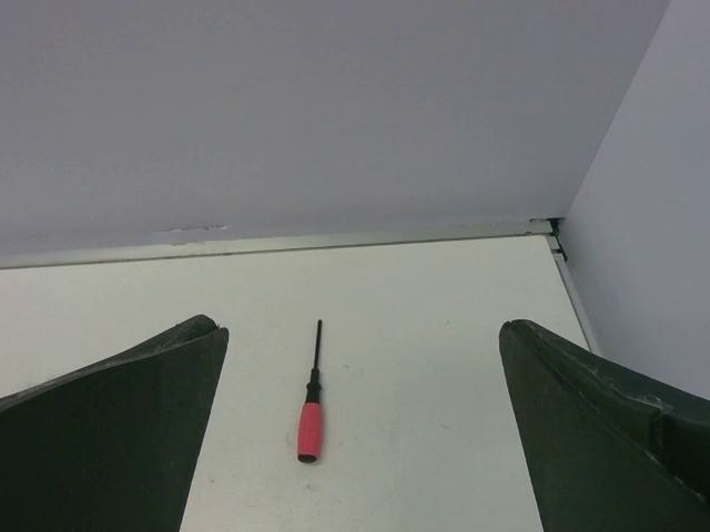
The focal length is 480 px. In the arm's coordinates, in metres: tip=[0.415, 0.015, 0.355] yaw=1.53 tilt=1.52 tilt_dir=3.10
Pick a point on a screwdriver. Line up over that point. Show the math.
Screwdriver: pixel (312, 392)
Where the gripper would land: (362, 524)
Gap right in the image ≈ -0.053 m
Gap up in the image ≈ 0.120 m
Image right, in the arm's axes = (cos(yaw), sin(yaw)) = (cos(1.53), sin(1.53)) = (0.041, 0.999)
Image up, in the arm's axes = (-sin(yaw), cos(yaw)) = (-0.999, 0.041)
Move = gap right × image right + gap up × image up = -0.053 × (0.041, 0.999) + 0.120 × (-0.999, 0.041) = (-0.122, -0.048) m
New position = tip + move = (0.415, 0.015) + (-0.122, -0.048) = (0.293, -0.033) m
Distance to move = √((-0.122)² + (-0.048)²) = 0.131 m
Lined up before moving (within 0.02 m)? 0.131 ≥ 0.02, so no
